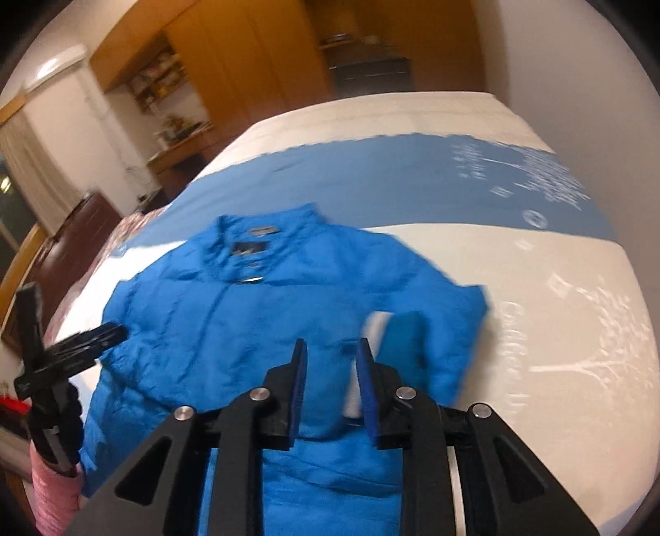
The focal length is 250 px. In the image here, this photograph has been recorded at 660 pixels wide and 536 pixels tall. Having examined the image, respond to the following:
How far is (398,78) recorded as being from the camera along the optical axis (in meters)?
1.010

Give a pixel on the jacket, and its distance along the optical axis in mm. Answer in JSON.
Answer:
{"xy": [248, 313], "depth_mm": 213}

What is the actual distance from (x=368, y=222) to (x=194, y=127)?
2.835 meters

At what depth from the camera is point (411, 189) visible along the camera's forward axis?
1.068ft

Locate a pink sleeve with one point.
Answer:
(54, 487)

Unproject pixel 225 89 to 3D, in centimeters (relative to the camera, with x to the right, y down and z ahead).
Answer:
(-84.4, -153.9, 146.4)

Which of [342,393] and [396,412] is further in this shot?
[342,393]

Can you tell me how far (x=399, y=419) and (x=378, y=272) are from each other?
0.534 ft

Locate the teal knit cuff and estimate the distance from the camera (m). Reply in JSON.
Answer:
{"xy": [402, 334], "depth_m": 0.167}

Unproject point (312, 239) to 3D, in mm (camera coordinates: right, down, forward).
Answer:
(-21, -47, 281)

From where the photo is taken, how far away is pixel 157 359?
8.44 inches

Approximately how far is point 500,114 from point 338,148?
497mm

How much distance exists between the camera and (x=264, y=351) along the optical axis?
0.189 metres

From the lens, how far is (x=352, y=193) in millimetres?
354

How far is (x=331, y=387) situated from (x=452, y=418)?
0.327 ft

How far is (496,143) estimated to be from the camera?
36.6cm

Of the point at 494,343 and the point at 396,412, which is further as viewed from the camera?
the point at 494,343

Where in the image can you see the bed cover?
[557, 330]

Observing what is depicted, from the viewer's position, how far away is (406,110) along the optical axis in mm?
567

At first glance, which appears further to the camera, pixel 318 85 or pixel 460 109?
pixel 318 85

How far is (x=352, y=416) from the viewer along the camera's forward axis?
14.3 centimetres
